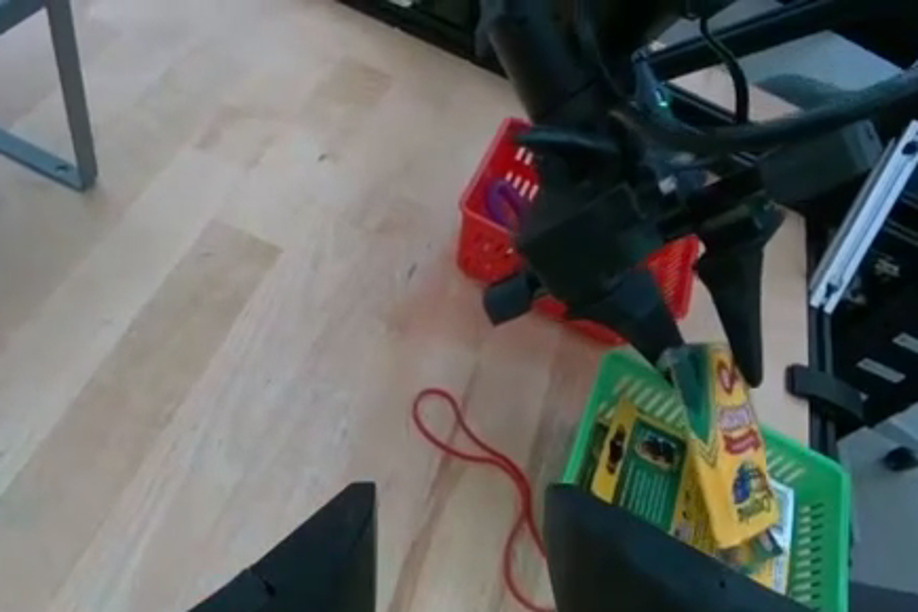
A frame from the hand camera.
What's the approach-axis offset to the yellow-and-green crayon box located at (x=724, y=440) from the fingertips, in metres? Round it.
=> Approx. 0.20 metres.
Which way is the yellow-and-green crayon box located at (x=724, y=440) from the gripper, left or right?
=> Right.
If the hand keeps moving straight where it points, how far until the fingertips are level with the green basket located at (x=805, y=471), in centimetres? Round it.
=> Approx. 24 centimetres.
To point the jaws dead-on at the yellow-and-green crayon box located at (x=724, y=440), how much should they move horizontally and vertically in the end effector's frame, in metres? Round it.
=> Right by 0.15 metres, down by 0.08 metres.
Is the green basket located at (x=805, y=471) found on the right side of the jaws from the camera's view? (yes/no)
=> Yes.
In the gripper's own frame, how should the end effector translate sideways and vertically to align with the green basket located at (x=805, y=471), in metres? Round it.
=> Right by 0.21 metres, down by 0.12 metres.
